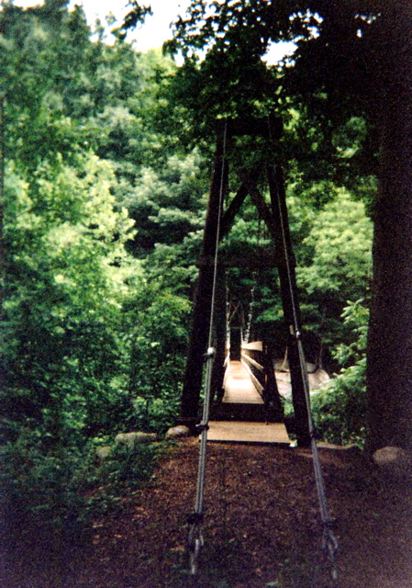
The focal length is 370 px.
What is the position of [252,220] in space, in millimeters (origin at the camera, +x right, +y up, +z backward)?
(1886, 2941, -14984)

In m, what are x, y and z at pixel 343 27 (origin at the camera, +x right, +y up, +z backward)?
(1.67, 3.24, -4.52)

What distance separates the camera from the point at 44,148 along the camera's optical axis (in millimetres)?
4703

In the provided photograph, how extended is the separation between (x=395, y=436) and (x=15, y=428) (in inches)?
169

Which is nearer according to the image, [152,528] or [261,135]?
[152,528]

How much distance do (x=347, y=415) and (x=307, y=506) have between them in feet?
13.1

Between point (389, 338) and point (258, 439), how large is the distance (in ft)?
7.07

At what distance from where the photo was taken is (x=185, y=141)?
6.45m

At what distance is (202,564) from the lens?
7.91ft

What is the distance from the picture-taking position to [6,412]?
4.41 m

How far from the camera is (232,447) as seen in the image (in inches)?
187

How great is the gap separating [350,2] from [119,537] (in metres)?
6.02

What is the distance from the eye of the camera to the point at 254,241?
14.2m

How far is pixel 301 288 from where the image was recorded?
61.6 ft

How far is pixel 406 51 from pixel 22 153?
4595 millimetres

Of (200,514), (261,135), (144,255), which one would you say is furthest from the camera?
(144,255)

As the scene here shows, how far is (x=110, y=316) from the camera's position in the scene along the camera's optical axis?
5969 millimetres

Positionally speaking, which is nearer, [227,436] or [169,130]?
[227,436]

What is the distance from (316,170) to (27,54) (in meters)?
4.57

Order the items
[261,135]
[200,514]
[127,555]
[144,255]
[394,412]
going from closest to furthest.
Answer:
[200,514]
[127,555]
[394,412]
[261,135]
[144,255]

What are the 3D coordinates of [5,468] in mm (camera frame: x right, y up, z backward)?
(-1953, -1698, -3629)

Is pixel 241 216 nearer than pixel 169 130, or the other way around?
pixel 169 130

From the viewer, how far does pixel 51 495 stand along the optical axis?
3.22 metres
